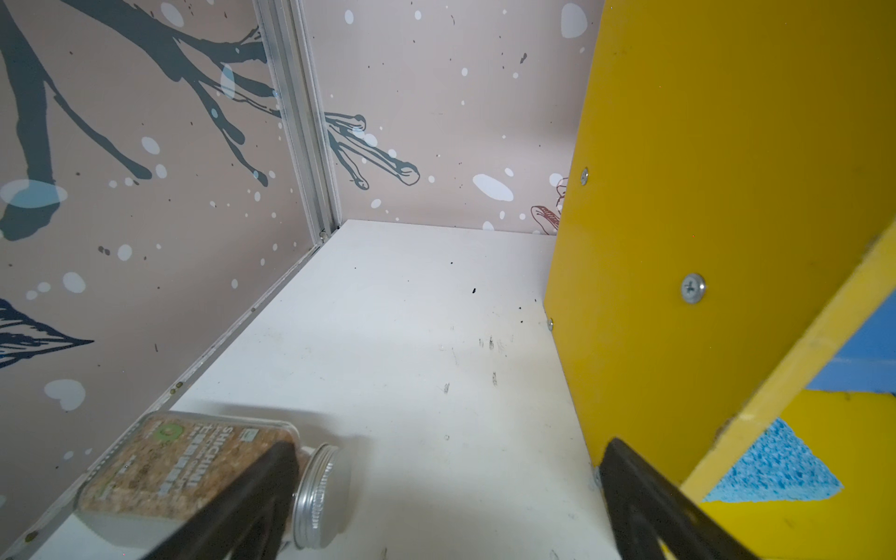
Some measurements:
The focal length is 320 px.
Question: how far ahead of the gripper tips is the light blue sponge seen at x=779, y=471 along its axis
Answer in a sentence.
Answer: The axial distance from the jaws to the light blue sponge seen at x=779, y=471 is 4.7 cm.

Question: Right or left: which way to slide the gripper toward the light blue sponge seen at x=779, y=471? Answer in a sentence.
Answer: From the hand's current position, the light blue sponge seen at x=779, y=471 is to the right.

